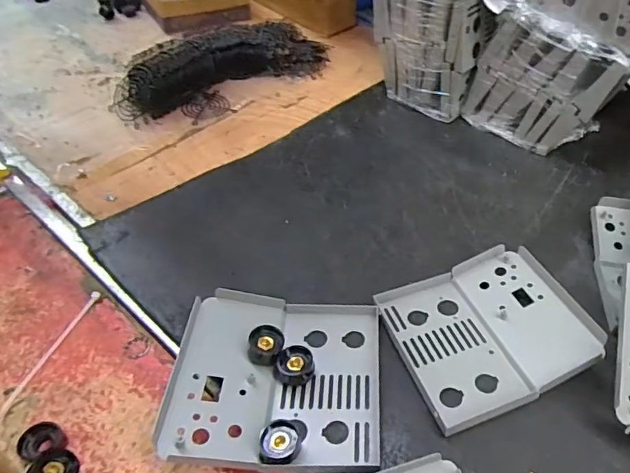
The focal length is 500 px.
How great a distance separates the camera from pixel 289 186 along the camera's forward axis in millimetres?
619

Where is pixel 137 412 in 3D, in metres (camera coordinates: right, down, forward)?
(-0.150, 0.154, 0.460)

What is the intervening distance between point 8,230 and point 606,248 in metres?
0.655

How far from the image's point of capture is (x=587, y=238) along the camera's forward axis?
0.535 metres

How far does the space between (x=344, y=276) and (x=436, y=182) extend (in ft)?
0.675

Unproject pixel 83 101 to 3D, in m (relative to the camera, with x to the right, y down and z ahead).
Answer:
(-0.320, -0.190, 0.774)

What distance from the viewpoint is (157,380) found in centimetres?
48.1

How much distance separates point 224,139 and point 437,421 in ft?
1.558

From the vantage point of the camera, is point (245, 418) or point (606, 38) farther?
point (606, 38)

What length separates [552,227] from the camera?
55.8 centimetres

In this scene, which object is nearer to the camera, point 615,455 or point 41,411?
point 615,455

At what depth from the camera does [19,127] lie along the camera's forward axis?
715 millimetres

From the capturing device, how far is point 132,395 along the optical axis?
47.1 centimetres

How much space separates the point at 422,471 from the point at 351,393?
0.098 meters

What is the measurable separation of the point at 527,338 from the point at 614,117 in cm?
47.6

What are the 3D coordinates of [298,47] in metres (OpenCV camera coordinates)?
(-0.023, -0.323, 0.874)

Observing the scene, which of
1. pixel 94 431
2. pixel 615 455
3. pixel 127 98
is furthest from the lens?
pixel 127 98

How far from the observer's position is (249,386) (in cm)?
43.8

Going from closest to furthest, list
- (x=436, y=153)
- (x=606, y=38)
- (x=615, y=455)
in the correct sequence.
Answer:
1. (x=615, y=455)
2. (x=606, y=38)
3. (x=436, y=153)

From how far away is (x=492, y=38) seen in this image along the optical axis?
636mm

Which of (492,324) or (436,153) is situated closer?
(492,324)

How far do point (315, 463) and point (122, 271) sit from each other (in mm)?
280

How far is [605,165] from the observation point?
0.641 metres
